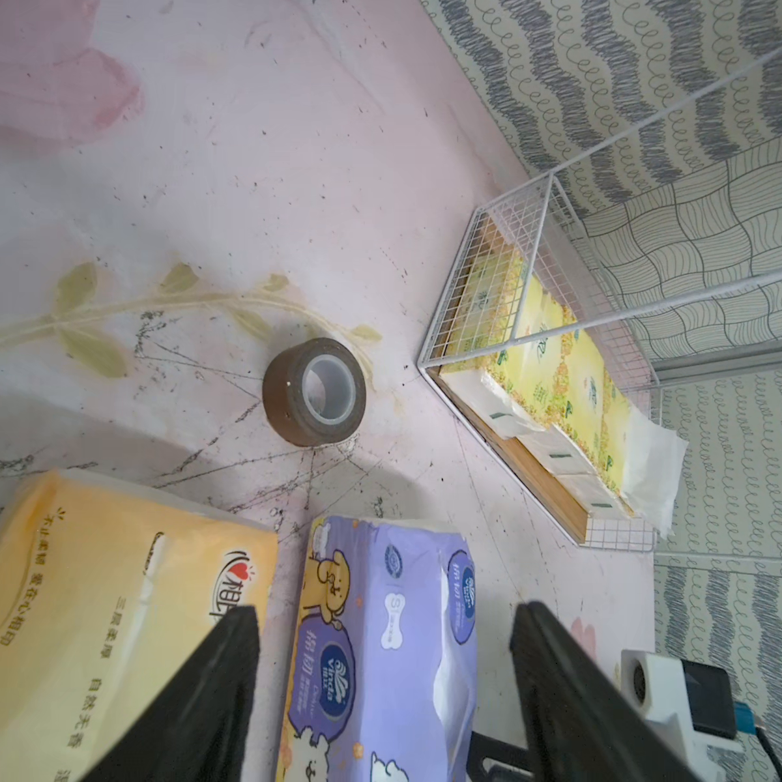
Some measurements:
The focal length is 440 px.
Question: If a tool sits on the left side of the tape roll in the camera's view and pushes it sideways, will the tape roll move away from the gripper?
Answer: No.

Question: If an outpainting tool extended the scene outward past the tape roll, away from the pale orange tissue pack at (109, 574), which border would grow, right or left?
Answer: Right.

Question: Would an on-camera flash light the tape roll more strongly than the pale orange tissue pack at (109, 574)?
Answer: No.

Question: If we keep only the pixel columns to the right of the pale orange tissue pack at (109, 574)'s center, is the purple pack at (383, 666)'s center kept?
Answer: Yes.

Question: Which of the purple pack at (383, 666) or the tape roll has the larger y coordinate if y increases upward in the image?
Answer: The tape roll.

